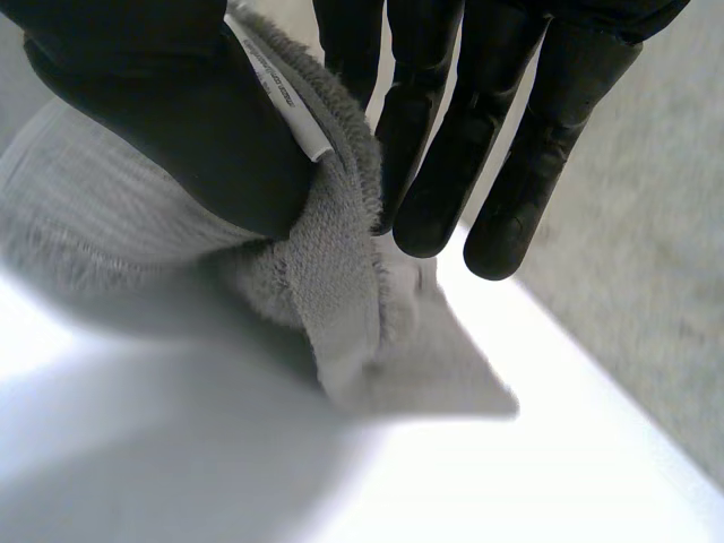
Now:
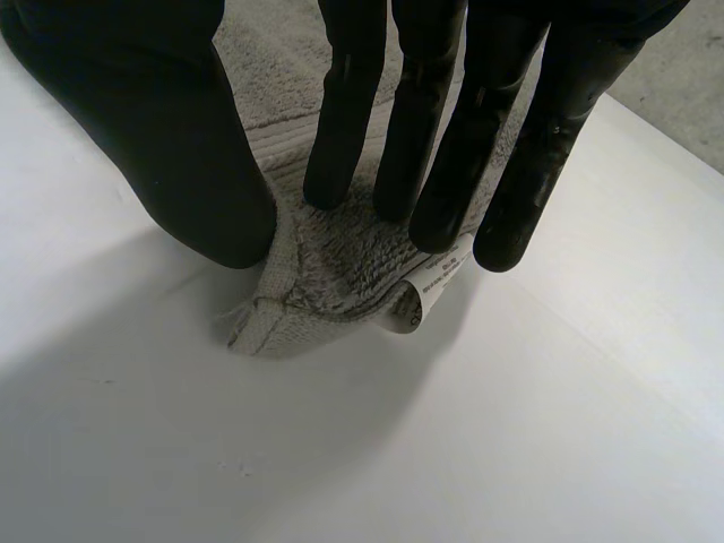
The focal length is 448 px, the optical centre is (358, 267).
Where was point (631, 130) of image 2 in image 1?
[603, 399]
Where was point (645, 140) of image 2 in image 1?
[616, 415]
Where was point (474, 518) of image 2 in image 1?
out of view
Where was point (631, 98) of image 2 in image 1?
[606, 361]
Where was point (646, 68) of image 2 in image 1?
[622, 336]
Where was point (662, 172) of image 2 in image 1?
[631, 464]
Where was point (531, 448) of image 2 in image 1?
out of view
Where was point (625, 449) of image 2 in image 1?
out of view
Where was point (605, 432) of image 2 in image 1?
out of view
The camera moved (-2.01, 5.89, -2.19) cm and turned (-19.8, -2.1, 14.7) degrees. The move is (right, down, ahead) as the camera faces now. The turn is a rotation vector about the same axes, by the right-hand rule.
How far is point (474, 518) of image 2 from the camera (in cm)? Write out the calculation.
Match in image 1: out of view, so can't triangulate
Estimated depth ≈ 11.7 cm
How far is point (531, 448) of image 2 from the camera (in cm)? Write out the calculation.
Match in image 1: out of view, so can't triangulate
Estimated depth ≈ 13.8 cm
